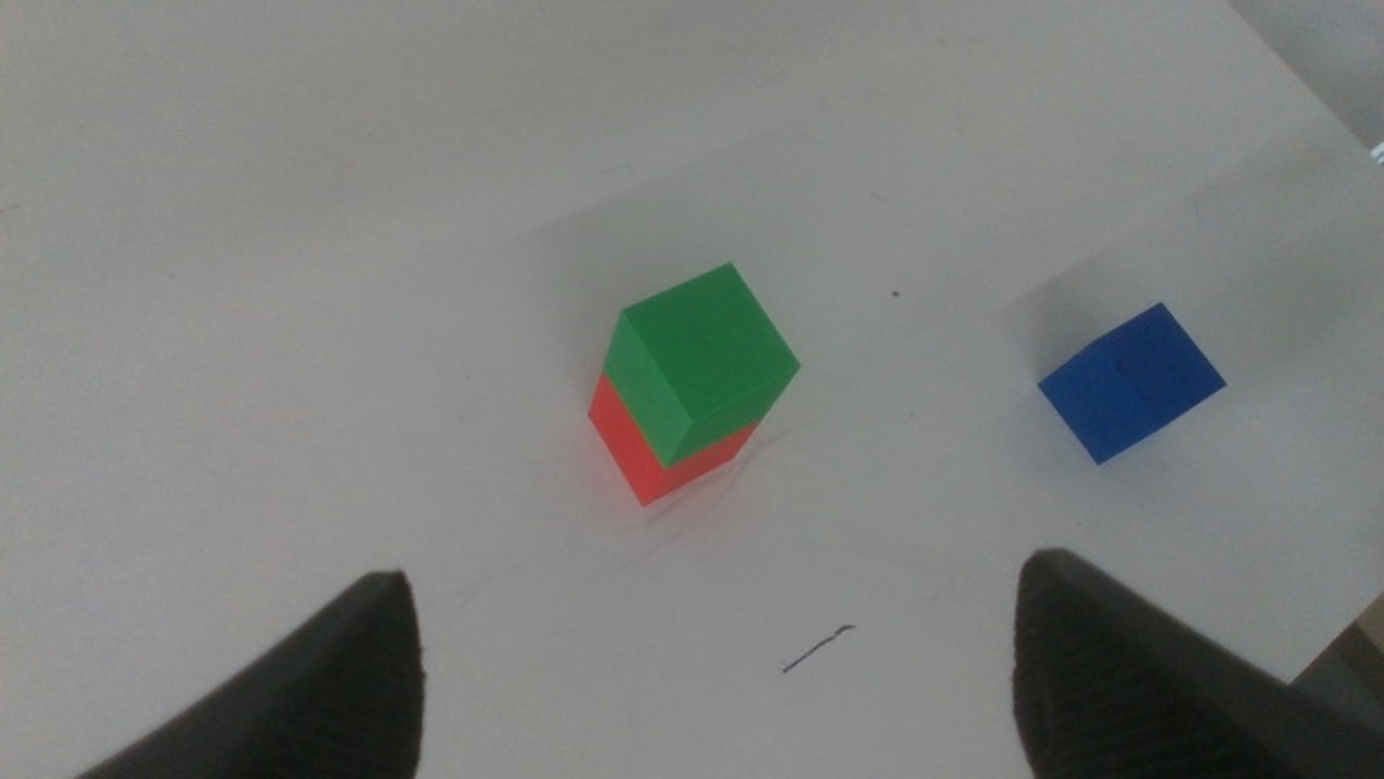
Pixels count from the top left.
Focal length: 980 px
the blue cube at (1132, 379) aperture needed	48 mm
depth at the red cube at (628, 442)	402 mm
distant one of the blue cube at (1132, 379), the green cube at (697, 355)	the blue cube
